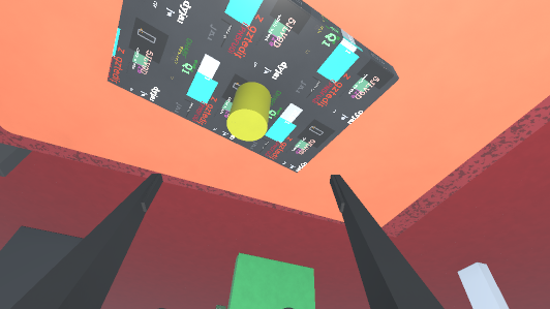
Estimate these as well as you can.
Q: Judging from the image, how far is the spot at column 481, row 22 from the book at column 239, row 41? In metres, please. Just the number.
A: 0.211
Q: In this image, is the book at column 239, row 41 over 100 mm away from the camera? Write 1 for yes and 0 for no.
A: 1
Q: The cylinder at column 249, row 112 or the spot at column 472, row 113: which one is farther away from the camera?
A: spot at column 472, row 113
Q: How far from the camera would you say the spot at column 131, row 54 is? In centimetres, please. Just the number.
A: 24.6
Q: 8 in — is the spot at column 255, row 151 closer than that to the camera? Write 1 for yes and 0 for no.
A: 0
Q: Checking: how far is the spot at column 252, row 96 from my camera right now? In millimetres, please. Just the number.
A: 242
